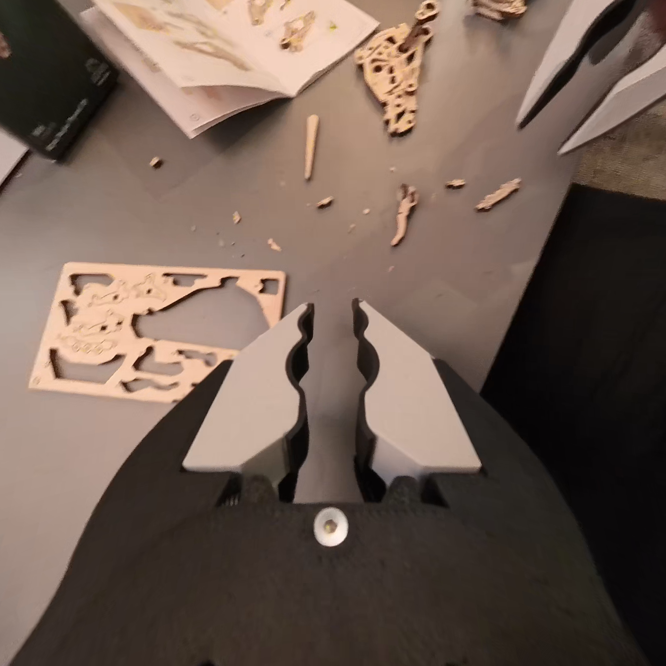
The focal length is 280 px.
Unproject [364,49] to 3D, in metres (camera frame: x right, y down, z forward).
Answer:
(0.025, -0.222, 0.219)

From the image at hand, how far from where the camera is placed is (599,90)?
0.19 metres

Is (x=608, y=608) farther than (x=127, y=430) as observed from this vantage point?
No

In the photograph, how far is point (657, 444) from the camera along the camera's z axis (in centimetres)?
15.0

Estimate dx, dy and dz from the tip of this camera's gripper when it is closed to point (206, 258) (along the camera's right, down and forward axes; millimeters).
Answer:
(-89, -37, 44)

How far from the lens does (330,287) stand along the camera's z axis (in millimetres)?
182

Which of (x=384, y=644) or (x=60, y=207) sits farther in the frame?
(x=60, y=207)

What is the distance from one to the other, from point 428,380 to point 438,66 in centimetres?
24.9

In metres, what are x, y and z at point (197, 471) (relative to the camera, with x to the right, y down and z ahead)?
(-0.030, 0.031, 0.062)

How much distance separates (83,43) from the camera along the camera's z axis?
20.8cm

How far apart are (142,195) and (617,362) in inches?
13.30

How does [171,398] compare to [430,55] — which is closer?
[171,398]

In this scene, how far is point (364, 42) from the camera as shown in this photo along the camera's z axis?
0.22m

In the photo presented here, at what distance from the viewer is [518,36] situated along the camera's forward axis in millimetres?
204

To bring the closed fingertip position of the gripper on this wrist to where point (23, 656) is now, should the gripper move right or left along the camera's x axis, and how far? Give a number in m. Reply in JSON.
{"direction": "left", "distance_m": 0.044}

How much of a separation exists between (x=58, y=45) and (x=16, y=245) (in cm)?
14.6

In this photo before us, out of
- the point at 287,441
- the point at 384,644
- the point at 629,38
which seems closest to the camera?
the point at 384,644

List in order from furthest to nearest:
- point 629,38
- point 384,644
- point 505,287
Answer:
point 629,38 → point 505,287 → point 384,644

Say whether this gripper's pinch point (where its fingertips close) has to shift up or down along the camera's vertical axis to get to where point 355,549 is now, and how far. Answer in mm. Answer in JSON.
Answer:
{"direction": "down", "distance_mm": 51}

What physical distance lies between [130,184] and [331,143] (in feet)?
0.52

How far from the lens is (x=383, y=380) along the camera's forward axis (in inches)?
3.37

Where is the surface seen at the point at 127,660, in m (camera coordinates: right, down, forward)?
(-0.027, 0.043, 0.036)

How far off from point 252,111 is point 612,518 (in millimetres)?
349

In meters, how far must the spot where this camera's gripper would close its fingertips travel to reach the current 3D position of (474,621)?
0.13

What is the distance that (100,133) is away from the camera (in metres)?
0.23

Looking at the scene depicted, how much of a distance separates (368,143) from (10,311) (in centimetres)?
28.8

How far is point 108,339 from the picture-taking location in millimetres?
187
